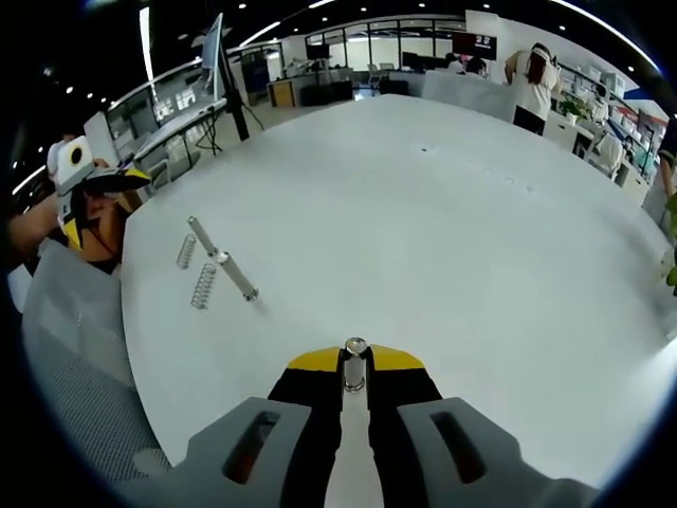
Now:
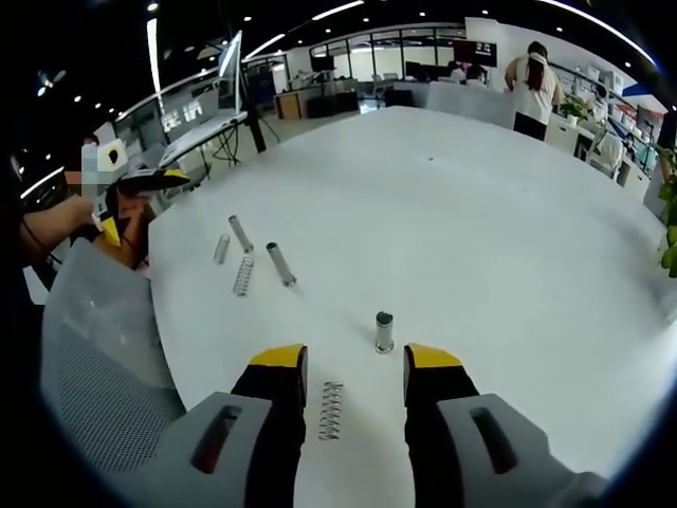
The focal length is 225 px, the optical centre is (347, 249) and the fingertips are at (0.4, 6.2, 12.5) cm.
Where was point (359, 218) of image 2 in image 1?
[339, 217]
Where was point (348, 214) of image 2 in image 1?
[327, 211]
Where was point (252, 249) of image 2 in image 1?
[216, 253]
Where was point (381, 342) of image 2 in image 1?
[349, 379]
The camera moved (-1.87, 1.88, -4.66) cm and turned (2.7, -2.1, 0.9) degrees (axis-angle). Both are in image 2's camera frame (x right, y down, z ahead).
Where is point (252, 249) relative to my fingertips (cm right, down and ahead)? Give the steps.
In image 1: (216, 253)
Lens distortion: too large to triangulate
Estimated depth ≈ 30.1 cm
Right of the camera ≈ -13.6 cm
Down from the camera ≈ 0.0 cm
From the fingertips = (right, down, depth) - fingertips = (-13.6, 0.0, 30.1) - (0.4, 6.2, 12.5) = (-14.0, -6.2, 17.6) cm
Between the fingers? no
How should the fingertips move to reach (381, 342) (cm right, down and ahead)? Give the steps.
In image 1: (349, 379)
Lens distortion: too large to triangulate
Estimated depth ≈ 16.9 cm
Right of the camera ≈ 2.7 cm
Down from the camera ≈ 7.5 cm
From the fingertips = (right, down, depth) - fingertips = (2.7, 7.5, 16.9) - (0.4, 6.2, 12.5) = (2.3, 1.3, 4.4) cm
Between the fingers? no
